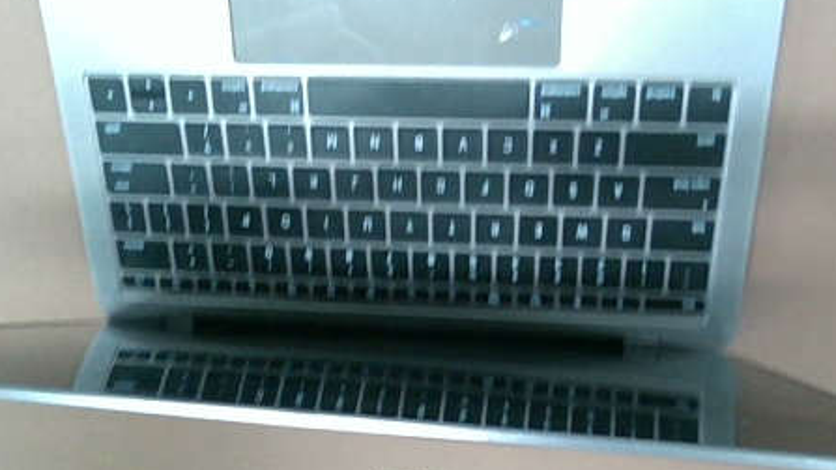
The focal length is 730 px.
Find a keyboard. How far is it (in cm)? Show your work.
Location: (472, 191)
Endpoints: (106, 190), (719, 197)
Size in the image = √((719 - 106)² + (197 - 190)²) = 613 px
Actual size ≈ 27.1 cm
Depth = focal length × actual size / size in the image = 730 × 27.1 / 613 = 32.3 cm
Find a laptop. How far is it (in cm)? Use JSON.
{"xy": [414, 92], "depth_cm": 29.8}
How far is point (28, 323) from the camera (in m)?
0.361
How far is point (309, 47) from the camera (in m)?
0.296
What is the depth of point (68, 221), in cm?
34.0
